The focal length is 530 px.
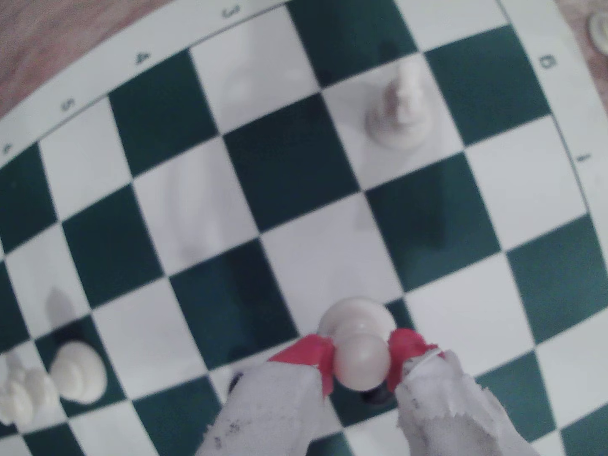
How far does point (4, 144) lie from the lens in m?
0.187

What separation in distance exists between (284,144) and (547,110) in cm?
9.4

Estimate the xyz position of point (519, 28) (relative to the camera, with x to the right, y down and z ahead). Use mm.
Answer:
(78, -74, 164)

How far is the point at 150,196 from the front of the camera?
0.589 feet

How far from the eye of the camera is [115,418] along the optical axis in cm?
18.3

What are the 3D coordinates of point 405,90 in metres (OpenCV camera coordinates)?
(0.027, -0.037, 0.133)

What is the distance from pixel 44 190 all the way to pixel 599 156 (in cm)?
21.4

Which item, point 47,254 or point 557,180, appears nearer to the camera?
point 557,180

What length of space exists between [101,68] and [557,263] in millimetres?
186

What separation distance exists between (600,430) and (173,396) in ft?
0.553

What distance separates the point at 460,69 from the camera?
0.548ft

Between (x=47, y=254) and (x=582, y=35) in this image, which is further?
(x=47, y=254)

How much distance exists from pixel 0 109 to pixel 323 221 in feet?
0.507

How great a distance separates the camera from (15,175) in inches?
7.35

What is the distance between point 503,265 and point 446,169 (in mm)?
38

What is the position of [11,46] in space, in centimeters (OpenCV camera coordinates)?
(-13.9, -8.5, 18.7)

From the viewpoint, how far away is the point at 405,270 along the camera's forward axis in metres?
0.171

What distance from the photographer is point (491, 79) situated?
16.6 centimetres

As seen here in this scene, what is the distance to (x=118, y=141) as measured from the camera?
0.181 meters

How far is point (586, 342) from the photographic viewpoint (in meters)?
0.164
